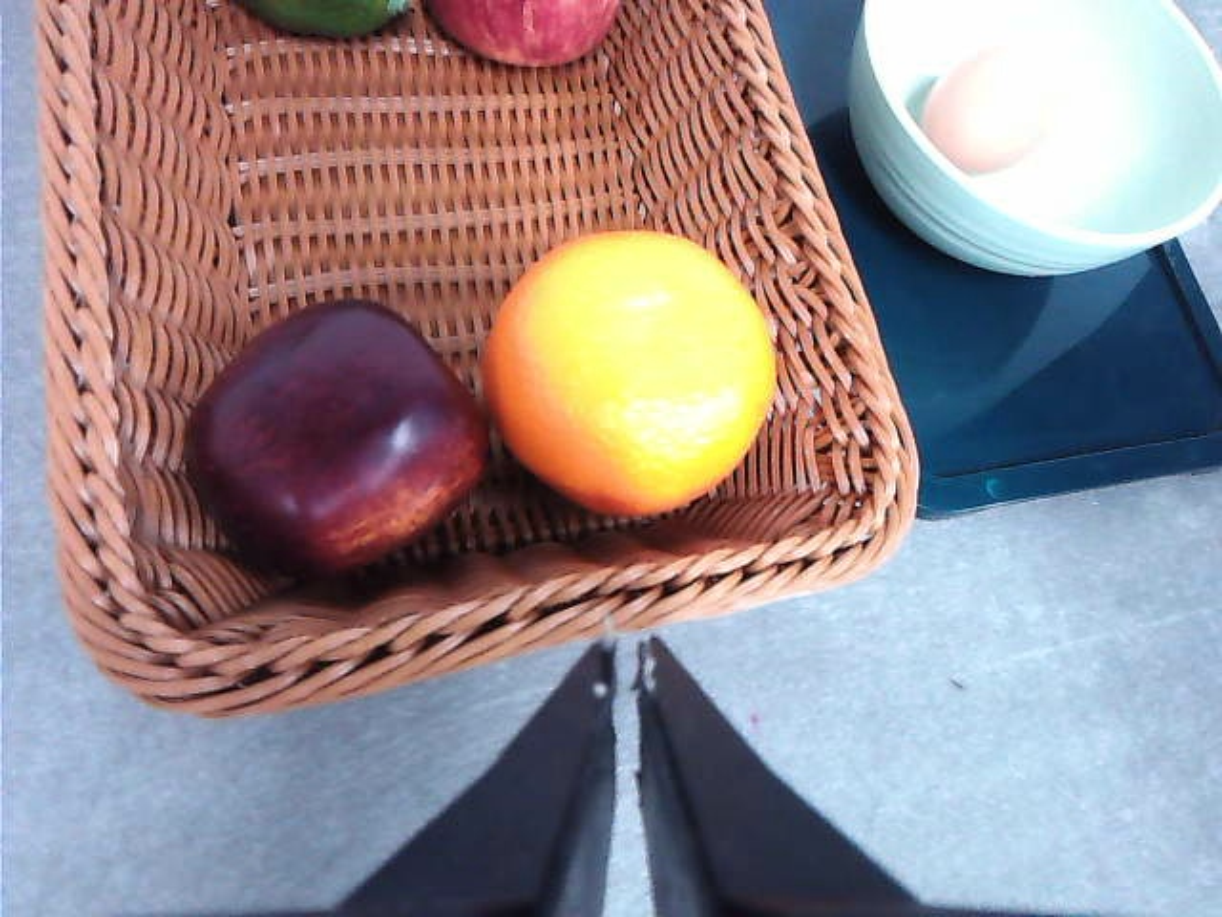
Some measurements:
- As a shutter curtain closes across the frame starting from the left, which is hidden last, the dark red apple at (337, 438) or the egg at (990, 109)?
- The egg
- Suppose the egg at (990, 109) and the dark red apple switched positions. On which side of the egg at (990, 109) would the dark red apple then be, left or right?
- Right
- If the rule is 'grab the egg at (990, 109) unless it is closer to the camera than the dark red apple', should the egg at (990, 109) be grabbed?
- Yes
